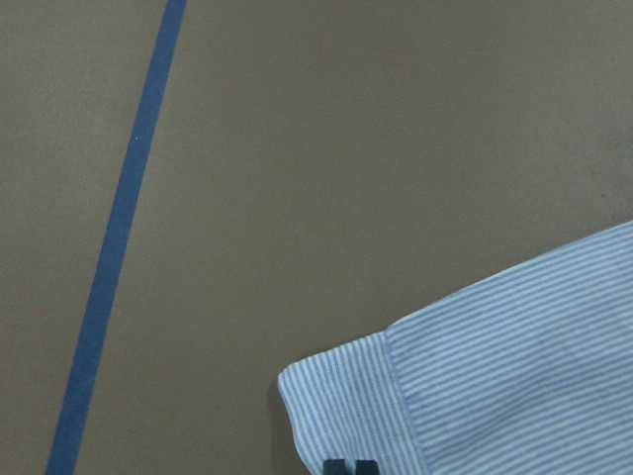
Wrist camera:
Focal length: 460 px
1. Now find how far point column 436, row 38 is from point column 22, row 434. In centimetres, please.
~24.9 cm
2. I'd like to know the distance between point column 120, row 82 and point column 38, row 60. In centimetres, please.
~4.4 cm
3. distance from point column 147, row 204 to point column 154, row 104, in centimetres?
~5.1 cm
4. Please report the distance between the lens and point column 154, row 104. In centimetres, please.
~21.6 cm
5. Can you tell if point column 38, row 60 is more than 34 cm away from the camera?
No
6. Given point column 436, row 38 and point column 22, row 434, return the one farther from the camera.
Point column 436, row 38
7. So is point column 120, row 82 further from the camera than 50 cm, would you say?
No
